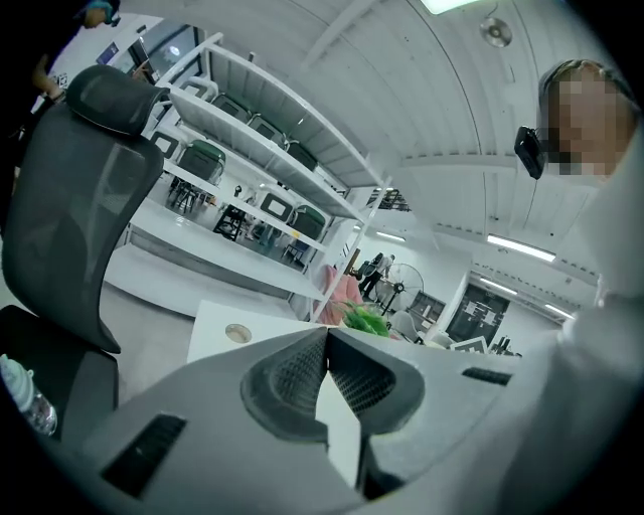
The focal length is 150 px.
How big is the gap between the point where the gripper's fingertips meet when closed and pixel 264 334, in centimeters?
28.4

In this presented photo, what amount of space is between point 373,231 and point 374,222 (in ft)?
1.192

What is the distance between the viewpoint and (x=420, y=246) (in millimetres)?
4213

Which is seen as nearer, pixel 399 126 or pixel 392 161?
pixel 399 126

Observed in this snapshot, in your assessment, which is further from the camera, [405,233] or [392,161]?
[405,233]

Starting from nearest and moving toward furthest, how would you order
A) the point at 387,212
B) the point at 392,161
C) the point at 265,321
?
the point at 265,321, the point at 392,161, the point at 387,212

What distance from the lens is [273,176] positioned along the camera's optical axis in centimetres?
139.1

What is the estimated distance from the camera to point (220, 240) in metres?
1.210

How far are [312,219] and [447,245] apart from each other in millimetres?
4326

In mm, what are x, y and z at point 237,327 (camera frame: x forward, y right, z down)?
(286, -188, 159)

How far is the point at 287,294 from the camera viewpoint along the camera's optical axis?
189.9cm

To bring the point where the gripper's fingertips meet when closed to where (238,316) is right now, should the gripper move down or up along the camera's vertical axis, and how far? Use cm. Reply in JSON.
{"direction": "down", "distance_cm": 9.5}

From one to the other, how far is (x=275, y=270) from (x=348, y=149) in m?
1.238

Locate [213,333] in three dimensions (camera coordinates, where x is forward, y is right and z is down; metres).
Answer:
(0.229, -0.208, 0.149)

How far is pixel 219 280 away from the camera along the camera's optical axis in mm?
1426

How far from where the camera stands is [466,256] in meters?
3.200

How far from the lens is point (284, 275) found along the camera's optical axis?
1.406m

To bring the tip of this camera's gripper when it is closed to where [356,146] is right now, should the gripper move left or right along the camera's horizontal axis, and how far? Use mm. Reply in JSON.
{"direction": "right", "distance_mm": 453}

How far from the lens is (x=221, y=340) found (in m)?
0.227

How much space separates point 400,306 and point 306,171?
255.4 centimetres

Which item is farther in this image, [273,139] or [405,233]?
[405,233]

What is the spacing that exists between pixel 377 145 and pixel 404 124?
0.494 meters

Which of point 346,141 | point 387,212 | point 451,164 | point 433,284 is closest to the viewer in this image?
point 346,141

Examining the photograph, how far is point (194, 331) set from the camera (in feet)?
0.668

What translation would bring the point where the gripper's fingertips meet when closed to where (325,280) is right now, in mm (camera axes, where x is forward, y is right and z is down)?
(1660, 3, 248)

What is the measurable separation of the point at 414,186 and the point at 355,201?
152.7cm

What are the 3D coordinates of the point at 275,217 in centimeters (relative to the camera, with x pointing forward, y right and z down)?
(109.7, -37.2, -27.9)
